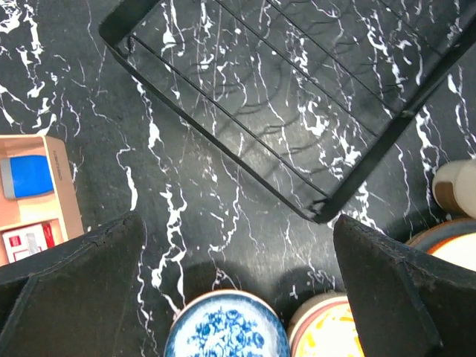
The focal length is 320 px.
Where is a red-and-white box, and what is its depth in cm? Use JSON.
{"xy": [28, 239], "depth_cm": 31.0}
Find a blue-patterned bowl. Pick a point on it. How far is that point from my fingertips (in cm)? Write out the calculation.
Where the fingertips would meet: pixel (237, 220), depth ≈ 14.9 cm
Blue-patterned bowl: pixel (227, 323), depth ≈ 34.4 cm
Forward = object depth - fingertip depth = 34.4 - 14.9 = 19.5 cm
Right of the fingertips ≈ -1.3 cm
Down from the fingertips ≈ 13.5 cm
Straight-line distance = √(forward² + right² + down²) = √(19.5² + (-1.3)² + 13.5²) = 23.8 cm
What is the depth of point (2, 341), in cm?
6.3
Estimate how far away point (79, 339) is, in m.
0.092
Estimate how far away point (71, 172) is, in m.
0.355
